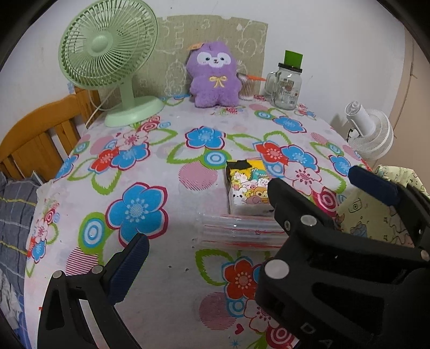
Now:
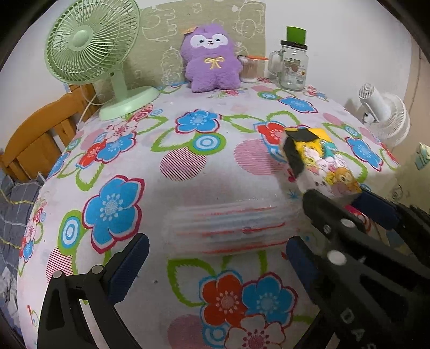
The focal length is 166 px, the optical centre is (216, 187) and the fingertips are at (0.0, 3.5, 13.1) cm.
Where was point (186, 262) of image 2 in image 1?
[210, 252]
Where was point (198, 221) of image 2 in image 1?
[219, 222]
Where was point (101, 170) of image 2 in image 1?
[119, 176]
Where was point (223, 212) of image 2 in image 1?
[237, 216]
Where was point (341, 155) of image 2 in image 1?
[323, 171]
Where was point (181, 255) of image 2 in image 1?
[206, 247]
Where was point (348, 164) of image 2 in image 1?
[329, 179]
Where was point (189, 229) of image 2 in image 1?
[210, 228]
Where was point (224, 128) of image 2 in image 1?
[228, 146]
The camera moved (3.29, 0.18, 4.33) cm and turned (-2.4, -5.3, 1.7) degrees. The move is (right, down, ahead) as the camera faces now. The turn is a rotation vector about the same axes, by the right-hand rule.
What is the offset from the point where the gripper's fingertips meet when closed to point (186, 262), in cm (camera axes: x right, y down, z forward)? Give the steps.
Same point in image 1: (210, 252)
Lens distortion: small
Corrected for the turn = (210, 252) rotated by (2.4, 5.3, -1.7) degrees = (227, 244)
Shift in x = 227 − 186 = 41 px
Pixels from centre = 227 − 216 = 11 px
Depth = (focal length × move right − pixels from centre × move ahead) / shift = (166 × 3.29 − 11 × 4.33) / 41 = (546.14 − 47.63) / 41 = 498.51 / 41 = 12.2 cm
Right of the camera ≈ -2.4 cm
Down from the camera ≈ 6.0 cm
From the fingertips = (right, down, depth) − fingertips = (-2.4, 6.0, 12.2) − (0.0, 3.5, 13.1) = (-2.4, 2.5, -0.9) cm
Would the fingertips close on that exact spot? no
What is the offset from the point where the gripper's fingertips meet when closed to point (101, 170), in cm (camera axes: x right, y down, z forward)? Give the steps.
Same point in image 1: (119, 176)
Lens distortion: too large to triangulate
Depth by eye ≈ 18.7 cm
Right of the camera ≈ -15.9 cm
Down from the camera ≈ -2.3 cm
From the fingertips = (right, down, depth) − fingertips = (-15.9, -2.3, 18.7) − (0.0, 3.5, 13.1) = (-15.9, -5.8, 5.6) cm
Would the fingertips close on that exact spot? no
